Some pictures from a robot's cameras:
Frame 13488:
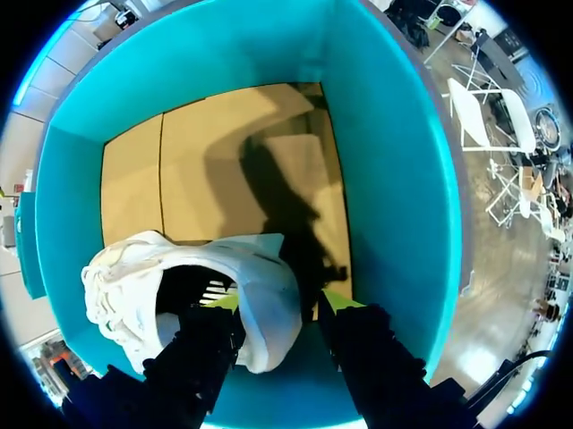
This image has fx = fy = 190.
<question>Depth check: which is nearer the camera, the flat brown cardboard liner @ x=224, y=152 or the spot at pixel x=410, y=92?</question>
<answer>the spot at pixel x=410, y=92</answer>
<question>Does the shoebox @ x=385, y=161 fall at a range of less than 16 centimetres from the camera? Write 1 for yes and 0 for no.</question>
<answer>1</answer>
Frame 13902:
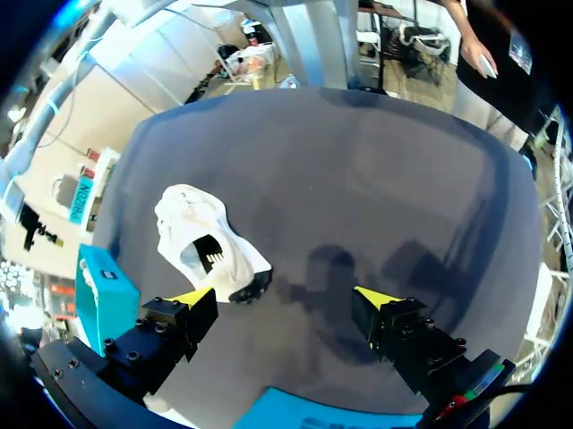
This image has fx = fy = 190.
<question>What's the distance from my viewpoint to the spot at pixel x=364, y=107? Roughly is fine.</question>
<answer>33 centimetres</answer>
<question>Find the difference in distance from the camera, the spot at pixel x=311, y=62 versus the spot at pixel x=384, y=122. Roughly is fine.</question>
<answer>21 centimetres</answer>
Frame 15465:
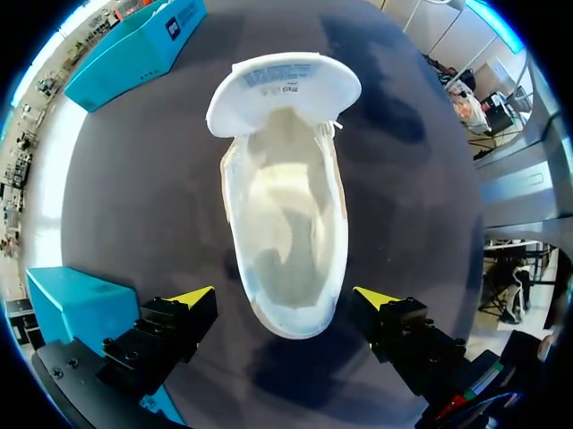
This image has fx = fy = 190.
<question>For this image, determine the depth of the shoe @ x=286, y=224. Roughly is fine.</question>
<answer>21 centimetres</answer>
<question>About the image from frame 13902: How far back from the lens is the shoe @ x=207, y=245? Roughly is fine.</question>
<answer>29 centimetres</answer>
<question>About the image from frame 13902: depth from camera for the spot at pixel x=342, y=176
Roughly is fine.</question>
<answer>31 centimetres</answer>
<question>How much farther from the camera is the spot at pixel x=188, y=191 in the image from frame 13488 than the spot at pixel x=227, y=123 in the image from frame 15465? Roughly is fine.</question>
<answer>10 centimetres</answer>
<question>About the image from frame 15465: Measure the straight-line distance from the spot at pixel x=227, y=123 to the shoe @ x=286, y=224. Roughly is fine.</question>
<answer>14 centimetres</answer>
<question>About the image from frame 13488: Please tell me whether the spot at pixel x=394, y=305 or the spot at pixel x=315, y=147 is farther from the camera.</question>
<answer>the spot at pixel x=315, y=147</answer>
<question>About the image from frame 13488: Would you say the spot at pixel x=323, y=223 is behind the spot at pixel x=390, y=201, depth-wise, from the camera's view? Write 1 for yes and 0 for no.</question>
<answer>1</answer>
